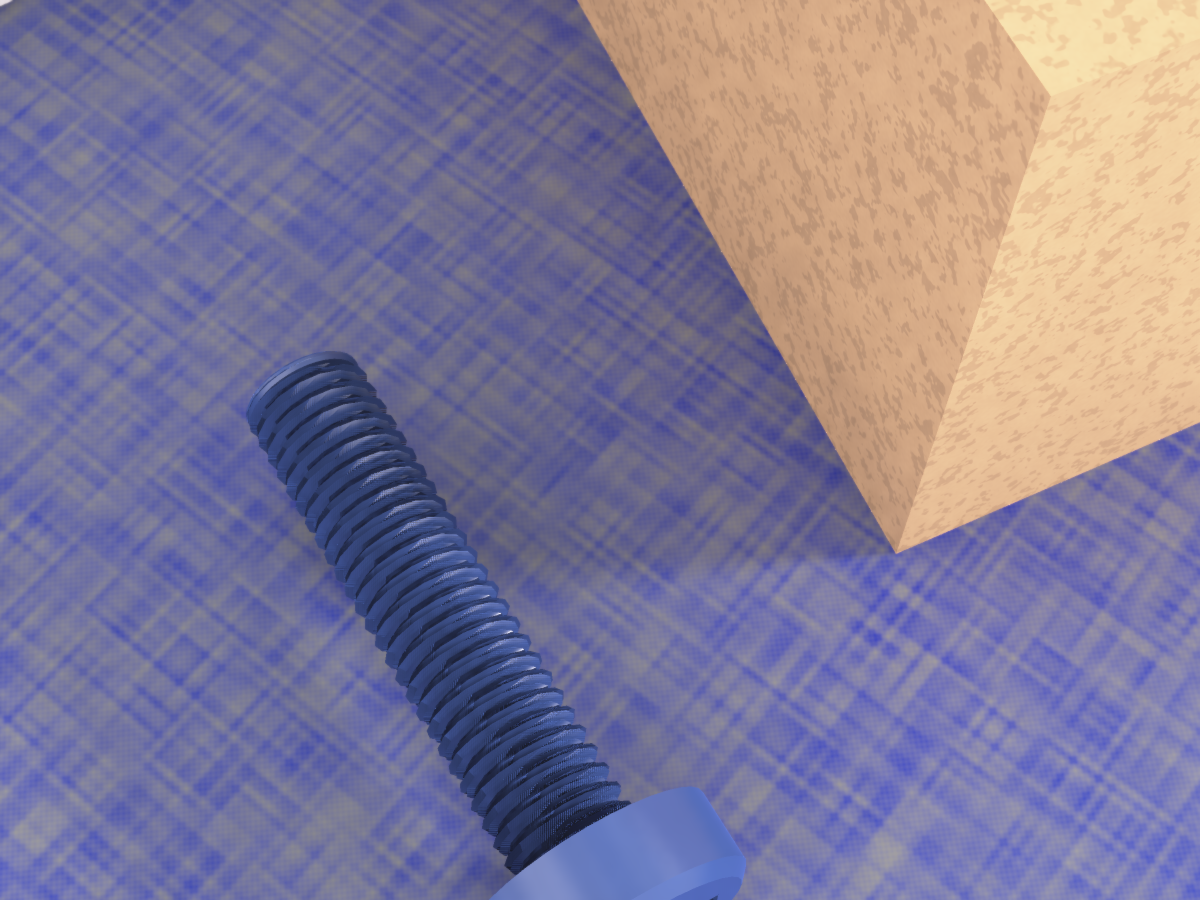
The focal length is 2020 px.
When you look at this photo, can you tell me which of the two, the point at (232, 118) or the bolt at (474, 658), is positioned farther away from the camera that took it? Answer: the point at (232, 118)
Depth to the point at (634, 372), please. Answer: 33.8 cm
Camera-to-point at (893, 274) range? Answer: 27.8 cm
What's the camera's distance to the point at (1018, 441)? Answer: 30.4 cm
Distance of the point at (1018, 441) relative to the bolt at (474, 658)? Answer: 8.8 cm
